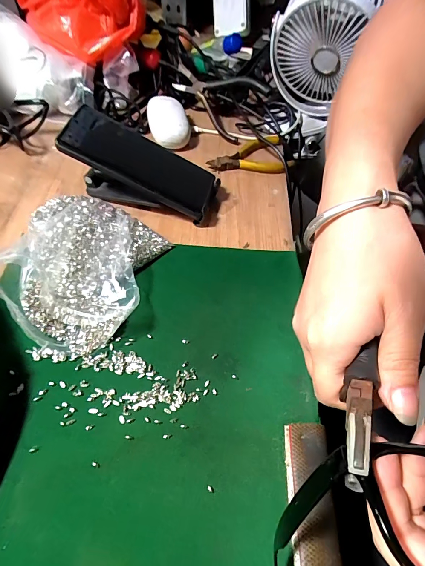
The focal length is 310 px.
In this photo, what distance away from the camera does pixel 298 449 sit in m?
0.230

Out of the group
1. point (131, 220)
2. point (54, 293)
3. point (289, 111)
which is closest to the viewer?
point (54, 293)

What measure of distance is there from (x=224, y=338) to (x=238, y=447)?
103mm

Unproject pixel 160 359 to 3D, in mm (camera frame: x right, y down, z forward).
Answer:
(-46, 74, 283)

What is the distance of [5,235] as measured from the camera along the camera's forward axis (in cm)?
38.1

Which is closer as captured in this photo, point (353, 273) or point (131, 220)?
point (353, 273)

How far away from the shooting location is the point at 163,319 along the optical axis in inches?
12.30

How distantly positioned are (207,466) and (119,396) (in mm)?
95

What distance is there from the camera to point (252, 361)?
0.933 ft

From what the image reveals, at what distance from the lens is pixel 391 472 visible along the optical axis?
0.384 feet

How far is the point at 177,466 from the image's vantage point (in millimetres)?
226

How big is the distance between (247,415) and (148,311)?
0.140 m

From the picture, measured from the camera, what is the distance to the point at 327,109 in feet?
1.818

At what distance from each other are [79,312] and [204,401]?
0.148 metres

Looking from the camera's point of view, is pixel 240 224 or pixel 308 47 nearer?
pixel 240 224

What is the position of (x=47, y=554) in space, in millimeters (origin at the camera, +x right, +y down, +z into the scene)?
(-112, 187, 192)

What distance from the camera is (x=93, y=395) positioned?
26.2 centimetres

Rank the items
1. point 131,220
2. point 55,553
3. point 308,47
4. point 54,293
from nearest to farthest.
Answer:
point 55,553 → point 54,293 → point 131,220 → point 308,47

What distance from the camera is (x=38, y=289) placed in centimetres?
31.7

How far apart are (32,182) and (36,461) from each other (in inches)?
13.76

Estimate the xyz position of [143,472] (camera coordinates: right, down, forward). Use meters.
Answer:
(-0.053, 0.148, 0.224)

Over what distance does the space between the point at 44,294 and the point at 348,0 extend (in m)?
0.491

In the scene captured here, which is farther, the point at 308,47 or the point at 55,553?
the point at 308,47
